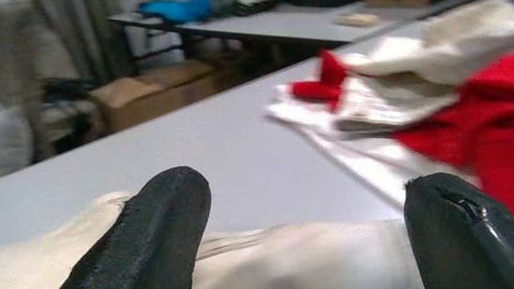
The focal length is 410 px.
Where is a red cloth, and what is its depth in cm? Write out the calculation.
Position in the image: (324, 89)
Opposite edges: (313, 99), (330, 52)
Apparent span = sqrt((330 - 313)^2 + (99 - 52)^2) = 50 px
True span ≈ 7.0 cm
Distance = focal length * true span / apparent span = 410 * 7.0 / 50 = 57.4 cm
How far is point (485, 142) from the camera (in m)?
0.306
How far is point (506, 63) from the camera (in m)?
0.324
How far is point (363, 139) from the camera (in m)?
0.458
